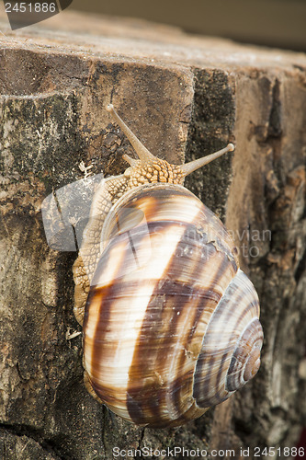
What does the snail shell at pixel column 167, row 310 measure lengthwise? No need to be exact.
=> 0.04 metres
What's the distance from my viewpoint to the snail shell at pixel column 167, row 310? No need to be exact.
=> 0.11 metres
